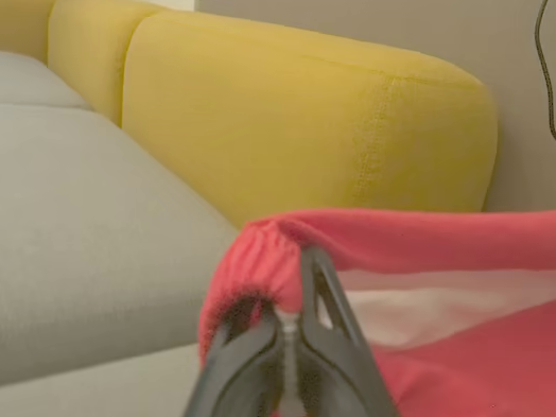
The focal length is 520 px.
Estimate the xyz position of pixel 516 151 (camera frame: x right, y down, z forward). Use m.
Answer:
(0.370, -0.090, 0.803)

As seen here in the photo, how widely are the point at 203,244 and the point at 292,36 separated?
15.96 inches

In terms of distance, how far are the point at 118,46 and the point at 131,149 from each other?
0.485 m

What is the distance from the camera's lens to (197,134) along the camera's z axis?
41.36 inches

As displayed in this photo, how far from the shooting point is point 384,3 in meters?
1.026

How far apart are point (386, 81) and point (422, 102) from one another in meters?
0.057

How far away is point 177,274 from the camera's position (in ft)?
2.312

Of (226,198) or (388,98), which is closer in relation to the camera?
(388,98)

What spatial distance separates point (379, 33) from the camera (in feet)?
3.404

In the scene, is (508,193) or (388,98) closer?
(388,98)

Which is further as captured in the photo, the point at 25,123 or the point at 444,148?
the point at 25,123

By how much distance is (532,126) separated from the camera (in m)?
0.779

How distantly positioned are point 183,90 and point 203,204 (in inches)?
12.13

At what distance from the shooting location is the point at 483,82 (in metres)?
0.846

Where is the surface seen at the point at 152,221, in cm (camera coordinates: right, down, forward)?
(-19.6, 1.9, 80.8)

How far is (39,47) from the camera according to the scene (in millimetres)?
2188

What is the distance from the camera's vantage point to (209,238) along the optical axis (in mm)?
803

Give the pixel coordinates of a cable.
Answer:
(550, 92)
